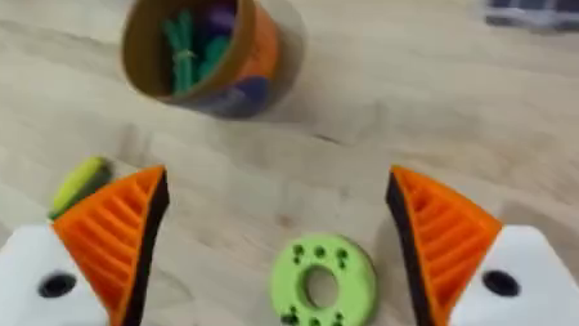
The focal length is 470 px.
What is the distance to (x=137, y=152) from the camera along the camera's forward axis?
1.751 ft

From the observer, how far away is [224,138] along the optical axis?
483mm

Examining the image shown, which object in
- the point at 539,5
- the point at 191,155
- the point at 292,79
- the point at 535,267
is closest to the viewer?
the point at 535,267

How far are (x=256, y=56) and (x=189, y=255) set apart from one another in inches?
8.35

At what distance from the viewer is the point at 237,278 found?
448 mm

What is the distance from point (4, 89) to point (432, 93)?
2.013 ft

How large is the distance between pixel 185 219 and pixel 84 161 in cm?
17.8

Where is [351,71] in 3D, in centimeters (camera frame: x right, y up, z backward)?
(5.7, 8.4, -43.4)

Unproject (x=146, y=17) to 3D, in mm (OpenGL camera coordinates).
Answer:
(-140, 142, -450)

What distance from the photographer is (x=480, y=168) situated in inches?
14.63

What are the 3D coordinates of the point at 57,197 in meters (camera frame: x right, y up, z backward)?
(-0.268, -0.040, -0.530)

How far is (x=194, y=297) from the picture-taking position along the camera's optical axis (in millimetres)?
466

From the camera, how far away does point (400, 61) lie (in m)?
0.415

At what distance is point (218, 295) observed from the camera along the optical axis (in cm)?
45.4

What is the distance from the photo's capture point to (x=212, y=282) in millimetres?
459

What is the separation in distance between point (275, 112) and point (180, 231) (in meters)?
0.158

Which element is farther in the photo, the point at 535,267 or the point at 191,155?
the point at 191,155

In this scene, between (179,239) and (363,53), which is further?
(179,239)

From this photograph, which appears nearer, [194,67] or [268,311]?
[268,311]

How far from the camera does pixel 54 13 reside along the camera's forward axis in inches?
25.84

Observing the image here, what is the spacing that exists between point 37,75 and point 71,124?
11.6 cm

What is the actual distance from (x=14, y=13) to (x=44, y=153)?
10.30 inches

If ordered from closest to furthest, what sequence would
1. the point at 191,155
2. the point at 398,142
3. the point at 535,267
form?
the point at 535,267, the point at 398,142, the point at 191,155
